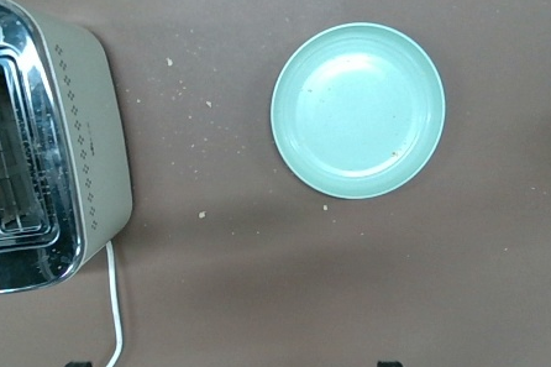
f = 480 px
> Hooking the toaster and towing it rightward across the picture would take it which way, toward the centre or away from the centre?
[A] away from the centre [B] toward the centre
[B] toward the centre
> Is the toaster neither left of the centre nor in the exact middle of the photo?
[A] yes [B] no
[B] no
